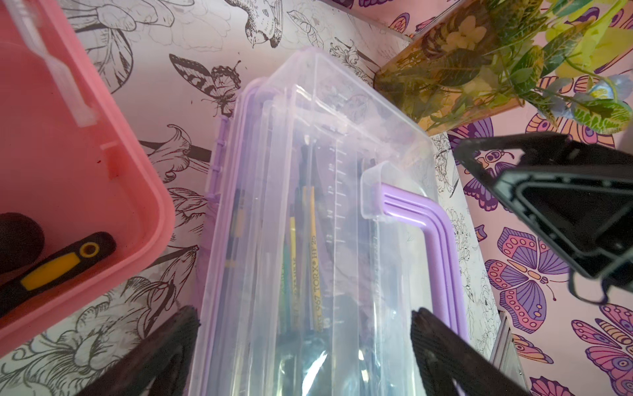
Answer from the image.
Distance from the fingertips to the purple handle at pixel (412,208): 8.6 centimetres.
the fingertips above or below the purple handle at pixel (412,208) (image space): Below.
